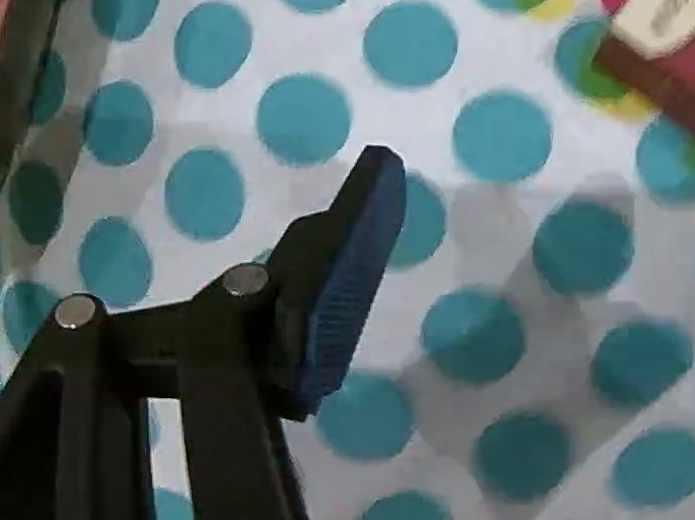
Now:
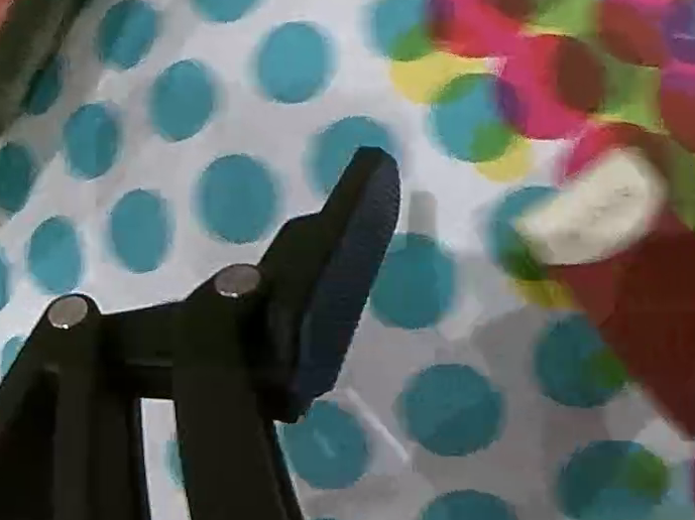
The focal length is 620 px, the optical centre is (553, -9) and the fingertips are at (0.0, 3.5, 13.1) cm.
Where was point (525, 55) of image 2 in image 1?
out of view
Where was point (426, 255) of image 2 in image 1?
[512, 106]
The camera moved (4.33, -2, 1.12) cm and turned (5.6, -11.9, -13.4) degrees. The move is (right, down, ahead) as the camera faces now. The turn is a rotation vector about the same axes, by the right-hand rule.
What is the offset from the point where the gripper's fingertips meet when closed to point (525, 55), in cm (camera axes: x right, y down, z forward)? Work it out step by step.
Match in image 1: out of view, so can't triangulate
Estimated depth ≈ 16.6 cm
Right of the camera = (x - centre x) · depth / focal length = (525 - 553) · 16.6 / 620 = -0.7 cm
Down from the camera = (y - centre y) · depth / focal length = (55 - (-9)) · 16.6 / 620 = 1.7 cm
Offset = (right, down, depth) - fingertips = (-0.7, 1.7, 16.6) - (0.0, 3.5, 13.1) = (-0.7, -1.8, 3.5) cm
Is that point where the fingertips would close? no
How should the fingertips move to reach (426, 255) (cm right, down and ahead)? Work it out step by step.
Match in image 1: (512, 106)
Lens distortion: large, but it mostly cancels out here
With the camera's turn undone = (512, 106) rotated by (-5.6, 11.9, 13.4) degrees = (607, 172)
Parallax in x = 607 - 426 = 181 px
Pixels from centre = 607 - 553 = 54 px
Depth = (focal length · move right - pixels from centre · move ahead) / parallax = (620 · 4.33 - 54 · 1.12) / 181 = (2684.6 - 60.48) / 181 = 2624.12 / 181 = 14.5 cm
Right of the camera ≈ -3.2 cm
Down from the camera ≈ 6.7 cm
Offset = (right, down, depth) - fingertips = (-3.2, 6.7, 14.5) - (0.0, 3.5, 13.1) = (-3.2, 3.2, 1.4) cm
Is that point where the fingertips would close? no
